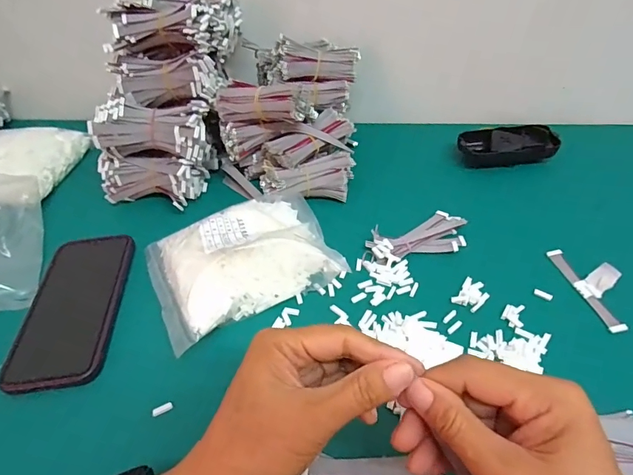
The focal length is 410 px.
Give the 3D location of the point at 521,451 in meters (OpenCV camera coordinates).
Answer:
(0.089, 0.092, 0.177)

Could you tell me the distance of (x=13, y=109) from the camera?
2.132 ft

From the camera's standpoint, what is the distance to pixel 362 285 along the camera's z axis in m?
0.375

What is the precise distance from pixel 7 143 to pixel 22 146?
0.069ft

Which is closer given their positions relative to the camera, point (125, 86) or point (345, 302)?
point (345, 302)

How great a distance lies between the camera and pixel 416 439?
21.4 cm

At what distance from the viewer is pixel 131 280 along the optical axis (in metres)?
0.398

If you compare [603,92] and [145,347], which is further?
[603,92]

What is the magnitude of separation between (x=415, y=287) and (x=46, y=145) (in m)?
0.499

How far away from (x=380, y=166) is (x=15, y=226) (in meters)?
0.421

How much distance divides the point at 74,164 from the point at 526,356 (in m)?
0.567

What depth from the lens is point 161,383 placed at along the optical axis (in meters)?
0.374

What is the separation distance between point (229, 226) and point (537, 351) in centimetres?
28.2

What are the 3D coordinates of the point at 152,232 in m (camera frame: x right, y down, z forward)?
(-0.194, -0.006, 0.488)

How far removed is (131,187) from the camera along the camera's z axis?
0.476 m

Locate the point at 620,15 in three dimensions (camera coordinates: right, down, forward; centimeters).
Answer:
(35.0, -25.5, 47.3)

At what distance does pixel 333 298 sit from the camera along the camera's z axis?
0.369 meters

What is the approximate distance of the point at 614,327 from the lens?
32.7cm

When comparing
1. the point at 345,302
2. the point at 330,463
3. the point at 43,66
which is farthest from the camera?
the point at 43,66

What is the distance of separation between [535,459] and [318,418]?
9.4cm

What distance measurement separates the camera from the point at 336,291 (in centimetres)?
37.3

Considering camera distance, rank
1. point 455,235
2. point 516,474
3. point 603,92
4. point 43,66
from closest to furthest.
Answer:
point 516,474, point 455,235, point 603,92, point 43,66
